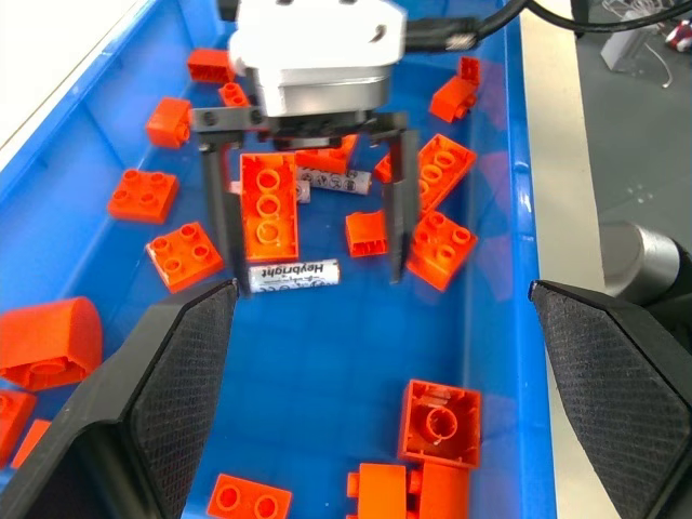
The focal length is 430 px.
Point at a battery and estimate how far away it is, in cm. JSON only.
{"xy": [294, 275], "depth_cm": 20.5}
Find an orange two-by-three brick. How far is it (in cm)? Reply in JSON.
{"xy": [268, 201], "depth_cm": 21.9}
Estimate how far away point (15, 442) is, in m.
0.163
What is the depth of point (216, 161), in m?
0.171
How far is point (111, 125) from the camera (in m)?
0.222
